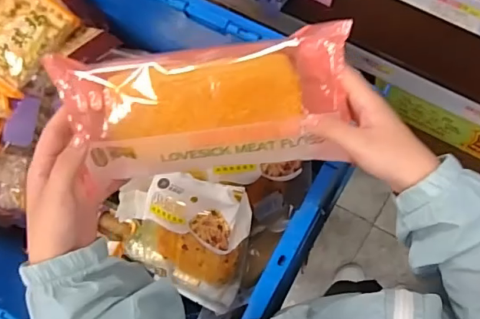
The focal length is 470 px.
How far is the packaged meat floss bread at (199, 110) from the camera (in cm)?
38.9
